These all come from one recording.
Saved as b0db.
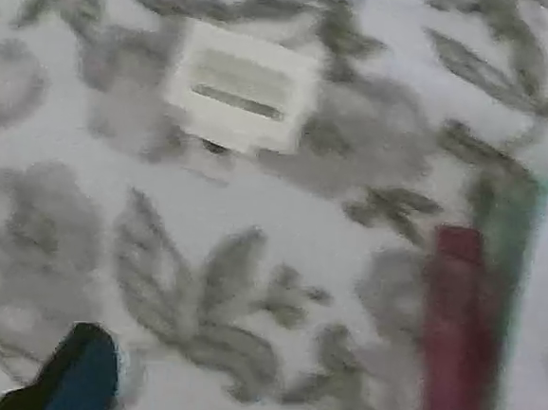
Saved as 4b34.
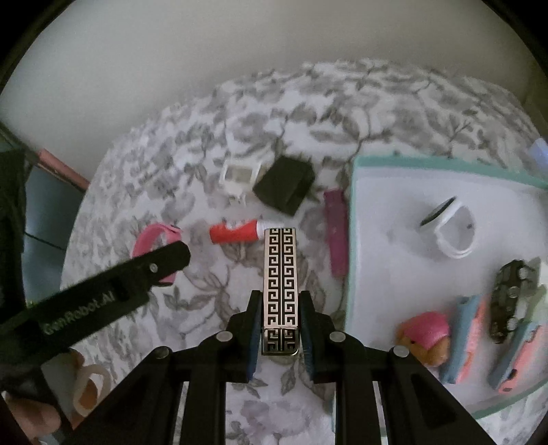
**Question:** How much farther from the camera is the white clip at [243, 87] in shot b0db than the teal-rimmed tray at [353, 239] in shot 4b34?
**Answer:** 0.055 metres.

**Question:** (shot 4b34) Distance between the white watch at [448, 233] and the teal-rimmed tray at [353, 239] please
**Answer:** Roughly 0.099 metres.

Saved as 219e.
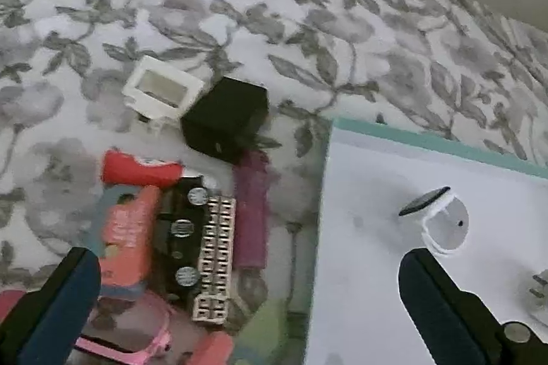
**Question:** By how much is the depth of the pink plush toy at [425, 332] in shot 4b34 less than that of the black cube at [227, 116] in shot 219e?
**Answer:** 0.149 metres.

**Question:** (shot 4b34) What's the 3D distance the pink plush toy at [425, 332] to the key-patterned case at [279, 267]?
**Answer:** Roughly 0.107 metres.

